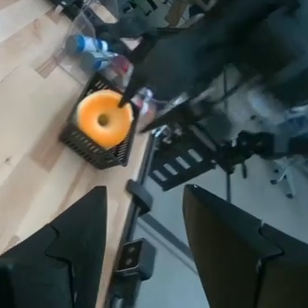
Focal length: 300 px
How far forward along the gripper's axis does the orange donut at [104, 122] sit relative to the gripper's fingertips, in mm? About 334 millimeters.
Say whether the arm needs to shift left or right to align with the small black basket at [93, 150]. Left.
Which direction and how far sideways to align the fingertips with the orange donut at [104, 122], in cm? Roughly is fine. Left 4 centimeters.
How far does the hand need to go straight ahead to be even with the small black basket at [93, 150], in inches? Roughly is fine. About 13 inches.
